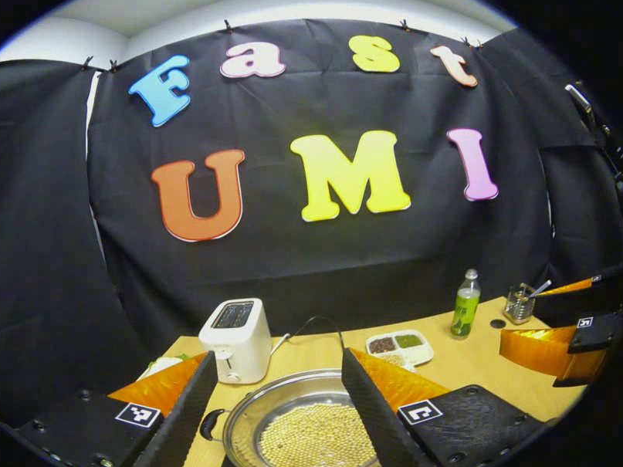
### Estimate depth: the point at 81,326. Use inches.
17.6 in, roughly.

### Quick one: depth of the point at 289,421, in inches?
10.6 in.

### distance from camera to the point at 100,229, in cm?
61.8 cm.

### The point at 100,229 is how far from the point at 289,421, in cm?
It comes to 85.4 cm.

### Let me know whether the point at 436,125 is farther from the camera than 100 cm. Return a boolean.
False

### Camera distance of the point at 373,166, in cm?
69.5 cm or so.

